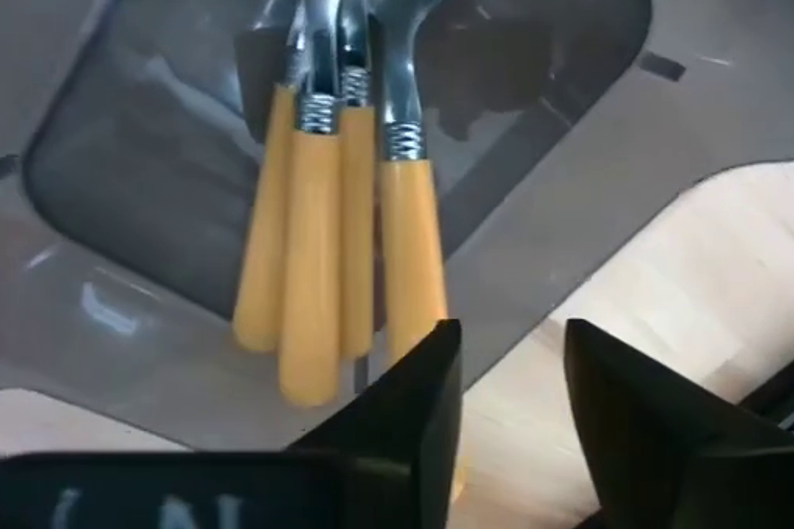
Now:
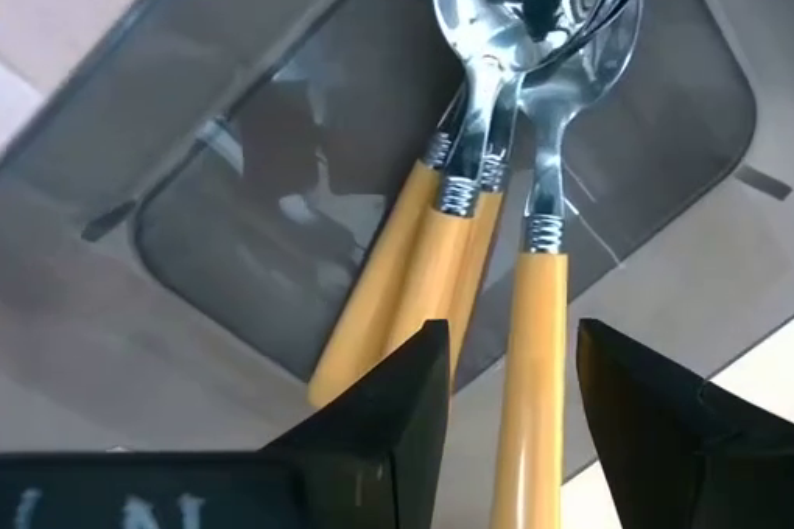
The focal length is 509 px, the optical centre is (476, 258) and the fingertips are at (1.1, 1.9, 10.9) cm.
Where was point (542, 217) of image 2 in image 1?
[401, 123]
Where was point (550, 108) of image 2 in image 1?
[400, 10]
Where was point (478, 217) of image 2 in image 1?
[347, 130]
